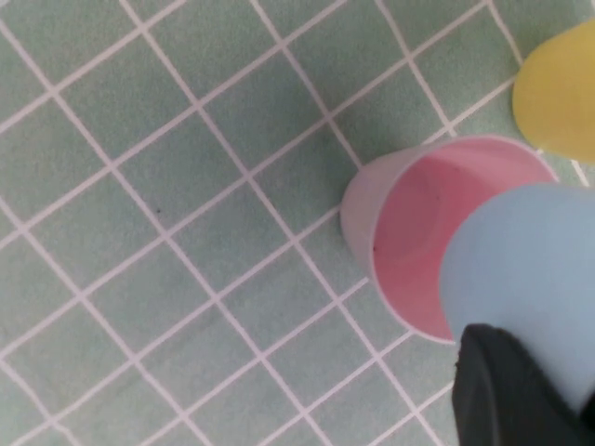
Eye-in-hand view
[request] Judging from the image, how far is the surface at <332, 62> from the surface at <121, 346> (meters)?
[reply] Estimated: 0.18 metres.
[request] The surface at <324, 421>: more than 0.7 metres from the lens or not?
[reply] no
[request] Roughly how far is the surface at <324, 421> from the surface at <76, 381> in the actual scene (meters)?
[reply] Close to 0.13 metres.
